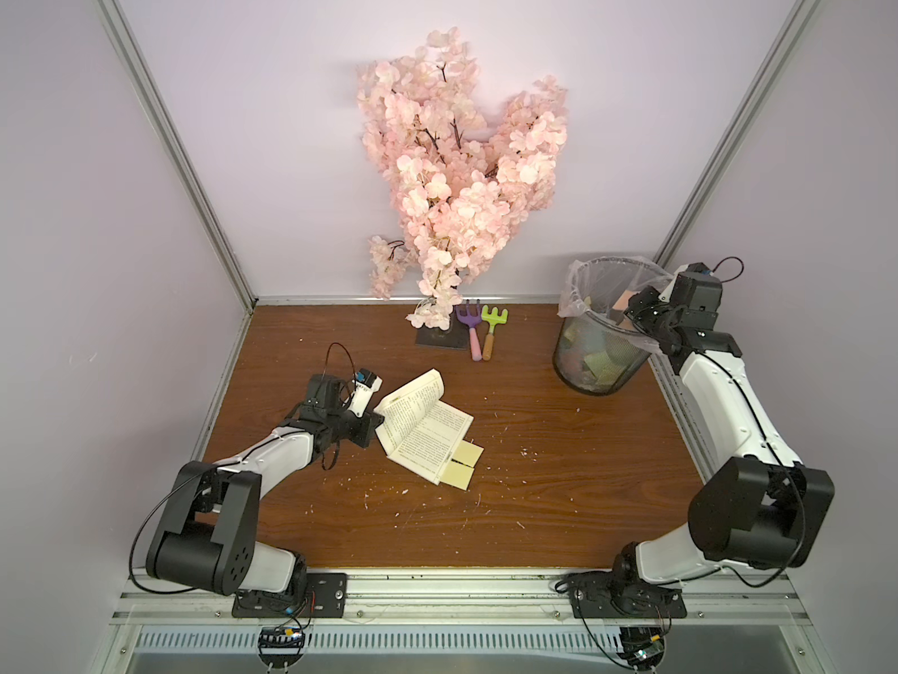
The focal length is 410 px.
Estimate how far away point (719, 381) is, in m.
0.528
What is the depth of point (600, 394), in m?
1.011
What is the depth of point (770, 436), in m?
0.464
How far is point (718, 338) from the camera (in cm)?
59.0
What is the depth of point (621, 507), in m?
0.861
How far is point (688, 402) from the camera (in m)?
1.063
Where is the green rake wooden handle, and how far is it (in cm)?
(493, 317), 119.6 cm
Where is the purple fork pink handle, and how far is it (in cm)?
(469, 319), 118.4 cm
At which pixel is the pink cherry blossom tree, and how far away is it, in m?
(450, 195), 0.674 m
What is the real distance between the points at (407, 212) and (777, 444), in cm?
56.0
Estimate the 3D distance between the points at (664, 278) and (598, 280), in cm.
13.7
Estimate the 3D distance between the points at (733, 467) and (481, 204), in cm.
45.0
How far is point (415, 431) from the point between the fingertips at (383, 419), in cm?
8.8
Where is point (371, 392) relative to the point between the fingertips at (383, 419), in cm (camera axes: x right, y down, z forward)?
-1.7, -7.0, -7.8
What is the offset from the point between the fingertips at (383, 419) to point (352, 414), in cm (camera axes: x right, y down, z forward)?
-5.3, -2.9, -9.9
